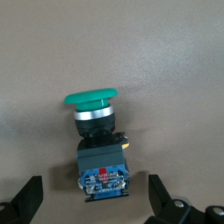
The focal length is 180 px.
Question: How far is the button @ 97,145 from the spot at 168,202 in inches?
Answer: 2.3

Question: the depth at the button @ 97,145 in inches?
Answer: 5.1

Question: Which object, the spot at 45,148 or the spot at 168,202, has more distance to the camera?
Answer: spot at 45,148

